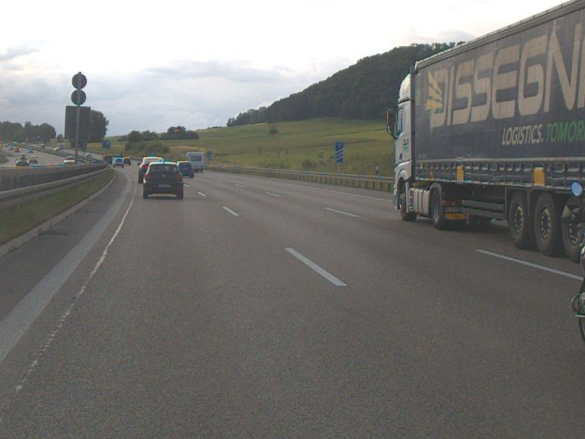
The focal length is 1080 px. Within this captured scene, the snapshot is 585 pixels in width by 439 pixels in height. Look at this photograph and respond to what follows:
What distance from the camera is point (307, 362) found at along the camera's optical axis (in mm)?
8513

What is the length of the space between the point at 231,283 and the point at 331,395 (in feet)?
22.1

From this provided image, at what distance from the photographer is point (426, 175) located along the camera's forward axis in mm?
27008

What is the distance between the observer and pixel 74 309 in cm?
1125

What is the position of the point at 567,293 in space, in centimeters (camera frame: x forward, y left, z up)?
(1356, -333, -85)

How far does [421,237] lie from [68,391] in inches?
654

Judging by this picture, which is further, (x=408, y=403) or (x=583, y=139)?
(x=583, y=139)

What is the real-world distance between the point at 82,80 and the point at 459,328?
44.9 metres

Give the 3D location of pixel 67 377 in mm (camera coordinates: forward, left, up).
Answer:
(7816, 1632, -1092)

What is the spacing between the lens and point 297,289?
13.4m

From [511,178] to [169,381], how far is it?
1400 centimetres

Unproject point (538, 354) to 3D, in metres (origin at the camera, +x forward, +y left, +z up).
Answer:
(9.15, -2.00, -1.05)

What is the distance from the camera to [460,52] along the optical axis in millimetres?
23862

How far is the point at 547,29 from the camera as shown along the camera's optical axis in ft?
61.7

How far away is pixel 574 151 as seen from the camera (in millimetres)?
17622

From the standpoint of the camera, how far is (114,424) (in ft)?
21.0

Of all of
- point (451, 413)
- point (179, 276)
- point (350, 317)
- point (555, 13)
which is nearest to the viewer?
point (451, 413)

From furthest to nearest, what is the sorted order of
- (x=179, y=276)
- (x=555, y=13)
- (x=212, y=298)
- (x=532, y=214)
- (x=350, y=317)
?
1. (x=532, y=214)
2. (x=555, y=13)
3. (x=179, y=276)
4. (x=212, y=298)
5. (x=350, y=317)

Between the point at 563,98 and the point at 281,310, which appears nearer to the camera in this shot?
the point at 281,310

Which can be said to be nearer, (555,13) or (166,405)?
(166,405)

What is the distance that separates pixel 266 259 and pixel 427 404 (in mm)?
10446

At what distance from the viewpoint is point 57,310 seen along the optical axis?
36.3 ft

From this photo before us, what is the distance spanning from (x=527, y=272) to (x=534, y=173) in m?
3.67
